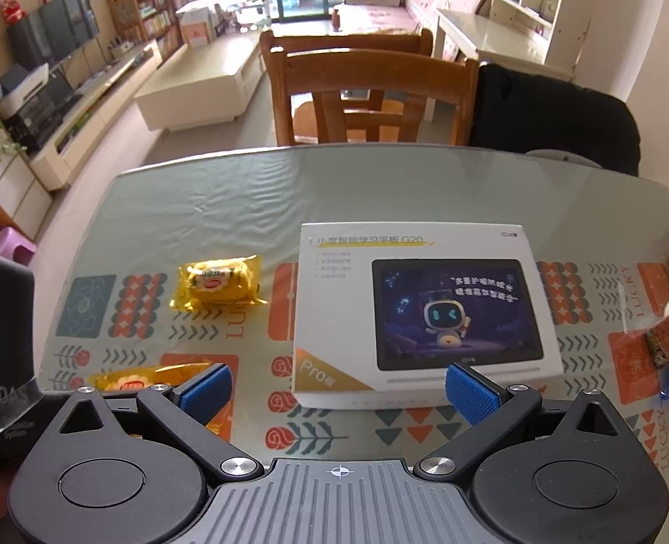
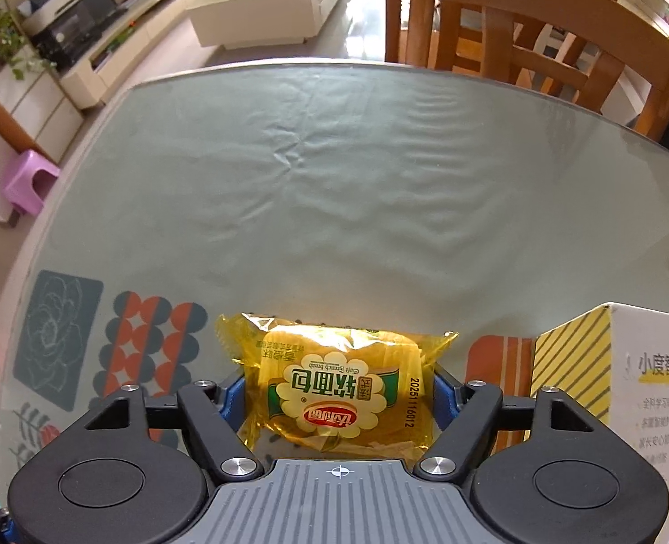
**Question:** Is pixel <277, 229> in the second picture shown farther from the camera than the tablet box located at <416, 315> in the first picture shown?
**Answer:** No.

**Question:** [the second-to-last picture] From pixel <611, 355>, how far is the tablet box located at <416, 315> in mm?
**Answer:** About 297 mm.

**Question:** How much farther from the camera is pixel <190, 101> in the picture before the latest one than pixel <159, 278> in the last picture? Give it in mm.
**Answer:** 1500 mm.

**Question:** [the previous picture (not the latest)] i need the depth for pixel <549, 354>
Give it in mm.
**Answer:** About 260 mm.

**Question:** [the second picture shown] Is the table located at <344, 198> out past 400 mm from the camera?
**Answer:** No.

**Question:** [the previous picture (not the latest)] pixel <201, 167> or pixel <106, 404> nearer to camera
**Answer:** Pixel <106, 404>.

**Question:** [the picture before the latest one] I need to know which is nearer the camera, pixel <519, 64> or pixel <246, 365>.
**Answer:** Pixel <246, 365>.

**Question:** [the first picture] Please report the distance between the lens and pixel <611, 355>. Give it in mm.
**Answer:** About 317 mm.

